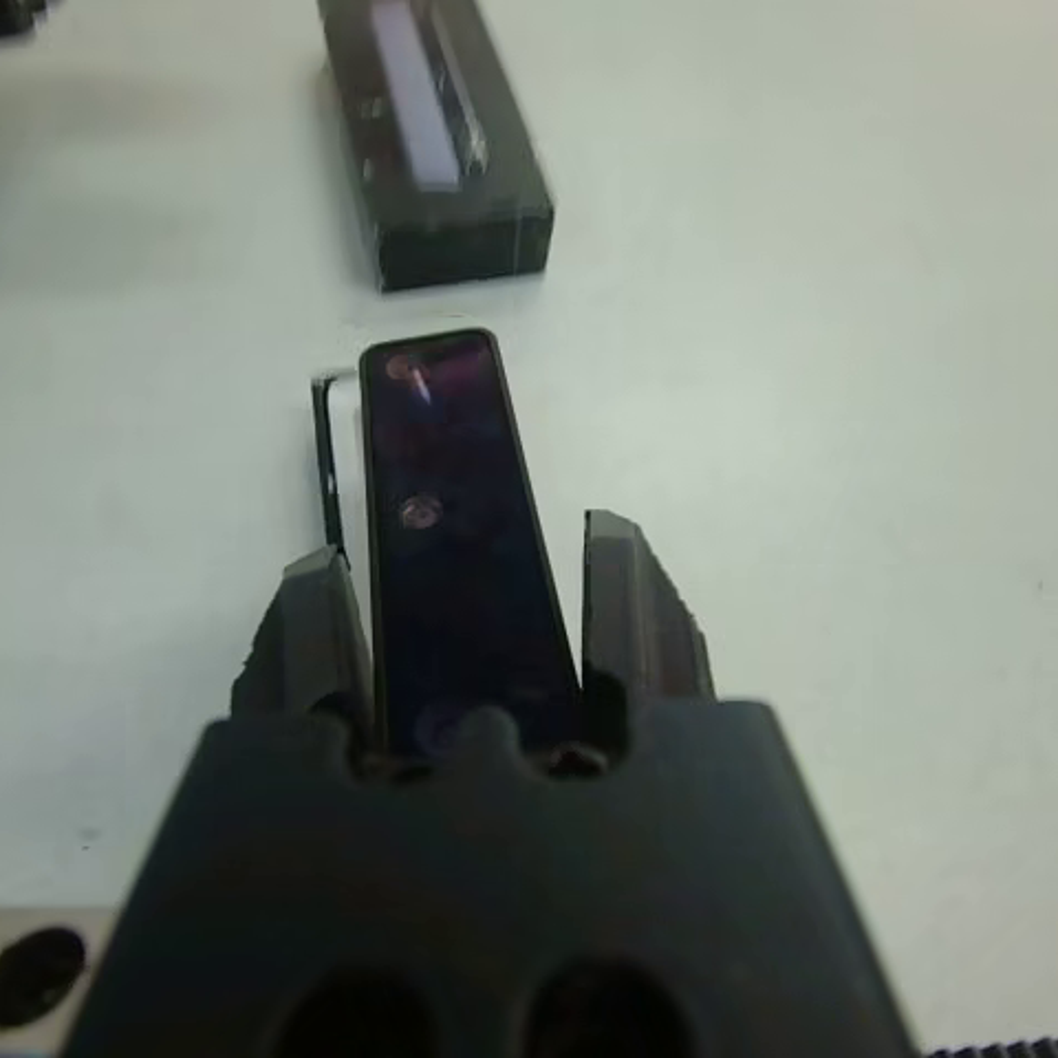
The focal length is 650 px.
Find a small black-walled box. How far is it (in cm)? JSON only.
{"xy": [446, 175], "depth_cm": 18.8}
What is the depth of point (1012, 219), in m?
0.23
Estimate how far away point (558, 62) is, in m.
0.25
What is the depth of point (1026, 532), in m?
0.19
